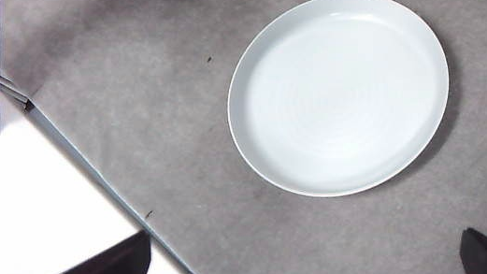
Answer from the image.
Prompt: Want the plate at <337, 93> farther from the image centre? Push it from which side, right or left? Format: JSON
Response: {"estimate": "left"}

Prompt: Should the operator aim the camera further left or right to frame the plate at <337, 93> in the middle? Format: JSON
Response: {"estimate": "right"}

